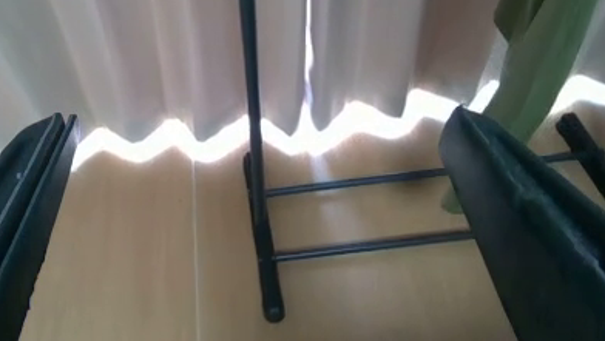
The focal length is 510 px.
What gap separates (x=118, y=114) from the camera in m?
1.11

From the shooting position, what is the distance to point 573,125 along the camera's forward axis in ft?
4.10

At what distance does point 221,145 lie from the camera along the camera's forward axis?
1.20 m

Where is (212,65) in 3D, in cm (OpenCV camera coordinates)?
(-18.6, -21.5, 100.7)

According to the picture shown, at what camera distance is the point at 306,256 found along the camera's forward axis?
1067 mm

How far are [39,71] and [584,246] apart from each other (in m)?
1.06

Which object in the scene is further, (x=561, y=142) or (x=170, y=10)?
(x=561, y=142)

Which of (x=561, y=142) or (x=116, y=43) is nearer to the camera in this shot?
(x=116, y=43)

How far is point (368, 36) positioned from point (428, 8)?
128 mm

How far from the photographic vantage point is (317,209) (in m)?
1.14

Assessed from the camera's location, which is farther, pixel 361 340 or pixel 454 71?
pixel 454 71

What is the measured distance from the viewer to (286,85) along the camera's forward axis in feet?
3.66

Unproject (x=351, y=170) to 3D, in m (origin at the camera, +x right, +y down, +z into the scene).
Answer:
(0.108, 0.000, 1.214)

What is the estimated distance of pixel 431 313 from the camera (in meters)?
1.02

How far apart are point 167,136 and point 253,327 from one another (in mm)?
503

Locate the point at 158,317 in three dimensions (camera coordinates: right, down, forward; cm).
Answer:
(-28.7, 29.2, 97.3)

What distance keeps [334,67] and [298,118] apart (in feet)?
0.51

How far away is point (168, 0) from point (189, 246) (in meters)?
0.51

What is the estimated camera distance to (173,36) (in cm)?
96.7

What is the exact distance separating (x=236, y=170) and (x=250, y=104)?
364mm

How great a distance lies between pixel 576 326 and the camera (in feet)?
0.38
